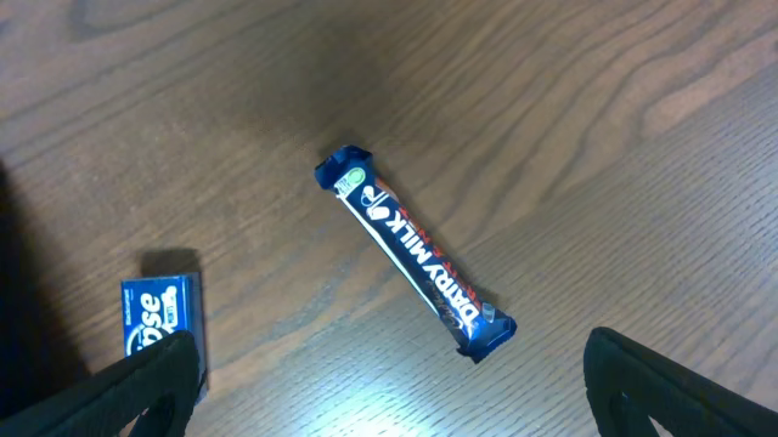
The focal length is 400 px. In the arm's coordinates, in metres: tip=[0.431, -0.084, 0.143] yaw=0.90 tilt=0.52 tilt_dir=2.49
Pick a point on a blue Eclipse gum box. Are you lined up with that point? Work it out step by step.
Blue Eclipse gum box: at (161, 299)
Spot straight below the gripper: (389, 294)
Gap right in the image ≈ -0.132 m
Gap up in the image ≈ -0.001 m
Image right, in the arm's axes = (cos(yaw), sin(yaw)) = (cos(0.90), sin(0.90)) = (0.622, 0.783)
Image up, in the arm's axes = (-sin(yaw), cos(yaw)) = (-0.783, 0.622)
Move = gap right · image right + gap up · image up = -0.132 · (0.622, 0.783) + (-0.001) · (-0.783, 0.622) = (-0.081, -0.104) m
Target = tip + move = (0.431, -0.084) + (-0.081, -0.104) = (0.350, -0.188) m
Length of the move = √((-0.081)² + (-0.104)²) = 0.132 m
Lined up (within 0.02 m)? 0.132 ≥ 0.02, so no
